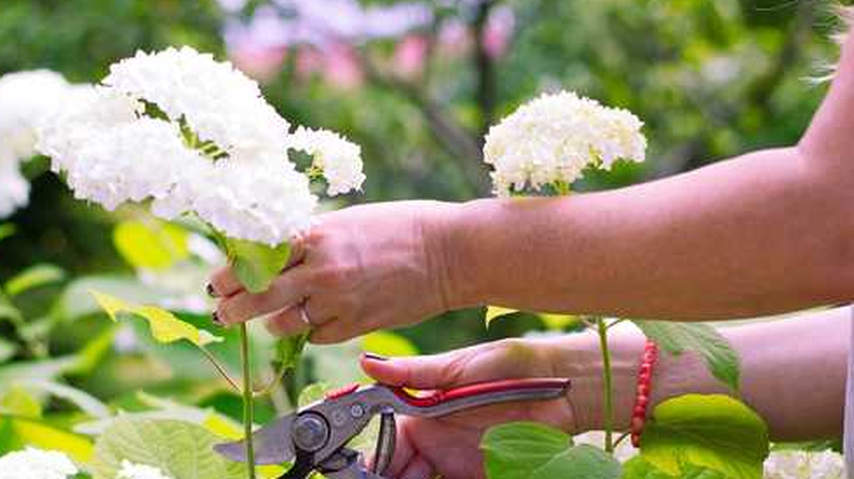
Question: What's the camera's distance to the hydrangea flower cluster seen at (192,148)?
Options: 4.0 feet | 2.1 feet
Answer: 4.0 feet

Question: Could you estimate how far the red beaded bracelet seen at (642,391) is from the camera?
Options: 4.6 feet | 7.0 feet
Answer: 4.6 feet

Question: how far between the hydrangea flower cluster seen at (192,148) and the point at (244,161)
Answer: 0.1 feet

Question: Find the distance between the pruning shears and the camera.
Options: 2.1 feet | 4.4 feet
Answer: 4.4 feet

